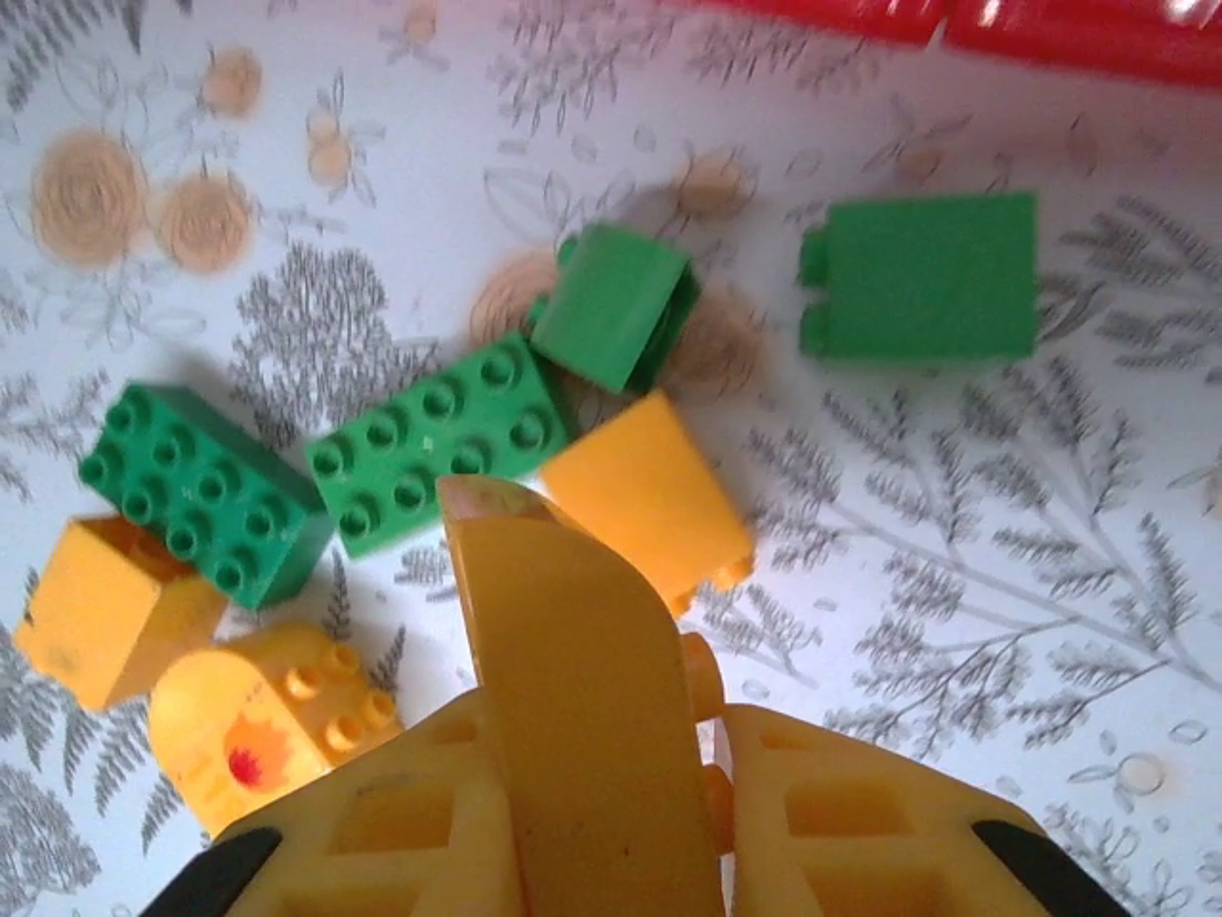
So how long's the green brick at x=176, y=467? Approximately 6.6 cm
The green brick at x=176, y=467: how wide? Approximately 3.4 cm
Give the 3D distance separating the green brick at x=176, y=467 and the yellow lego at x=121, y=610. Approximately 3.7 cm
